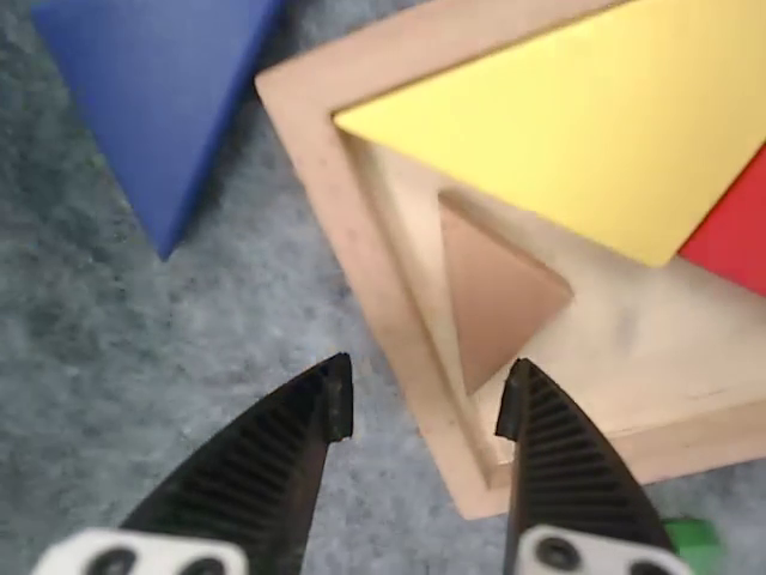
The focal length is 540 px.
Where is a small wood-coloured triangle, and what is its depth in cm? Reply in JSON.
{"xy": [491, 289], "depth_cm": 11.2}
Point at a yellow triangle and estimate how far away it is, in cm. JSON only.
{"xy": [599, 120], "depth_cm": 9.2}
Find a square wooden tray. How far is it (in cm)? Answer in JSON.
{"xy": [348, 204], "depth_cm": 10.1}
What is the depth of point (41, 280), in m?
0.120
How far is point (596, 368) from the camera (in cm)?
12.5
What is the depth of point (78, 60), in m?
0.090
